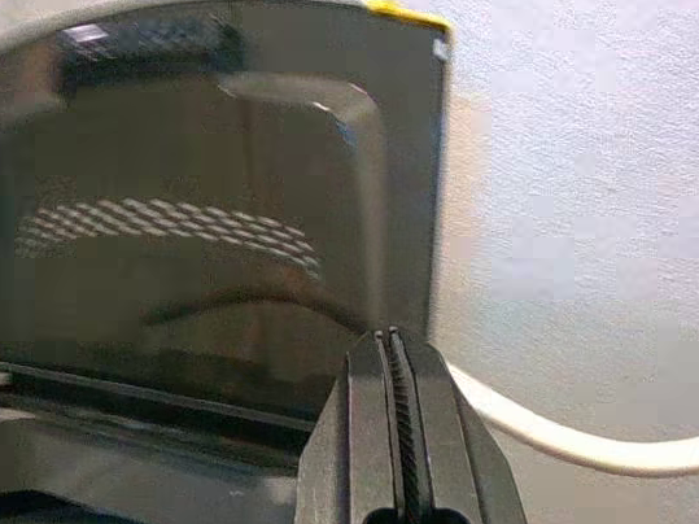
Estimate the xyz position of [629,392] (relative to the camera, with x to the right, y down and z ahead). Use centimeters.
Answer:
(22.5, 10.5, 42.7)

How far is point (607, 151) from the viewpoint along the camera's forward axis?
427 millimetres

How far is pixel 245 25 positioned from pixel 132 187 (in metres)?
0.132

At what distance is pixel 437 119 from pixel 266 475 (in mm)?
227

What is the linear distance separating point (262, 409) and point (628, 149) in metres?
0.344

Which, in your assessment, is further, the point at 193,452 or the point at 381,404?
the point at 193,452

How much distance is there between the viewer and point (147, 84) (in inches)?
13.76

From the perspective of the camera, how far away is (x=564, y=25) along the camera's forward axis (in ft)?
1.408

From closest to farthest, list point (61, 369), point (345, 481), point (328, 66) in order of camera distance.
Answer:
point (345, 481)
point (328, 66)
point (61, 369)

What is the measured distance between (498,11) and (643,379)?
0.322m

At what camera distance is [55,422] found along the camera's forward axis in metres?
0.368

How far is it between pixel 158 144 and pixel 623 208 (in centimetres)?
35.7

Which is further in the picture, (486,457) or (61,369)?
(61,369)

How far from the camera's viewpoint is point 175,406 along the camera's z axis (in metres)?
0.356

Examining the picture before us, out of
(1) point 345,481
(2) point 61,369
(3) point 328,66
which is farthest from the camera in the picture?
(2) point 61,369

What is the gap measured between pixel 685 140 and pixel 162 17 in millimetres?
396

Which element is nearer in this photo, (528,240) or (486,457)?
(486,457)

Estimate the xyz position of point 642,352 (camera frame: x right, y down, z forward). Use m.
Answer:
(0.234, 0.072, 0.424)

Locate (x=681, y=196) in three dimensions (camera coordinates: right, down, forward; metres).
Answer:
(0.256, -0.050, 0.414)

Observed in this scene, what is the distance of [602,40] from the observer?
0.423m

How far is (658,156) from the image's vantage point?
418 millimetres

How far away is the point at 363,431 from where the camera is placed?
0.077 meters

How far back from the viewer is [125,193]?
0.360m
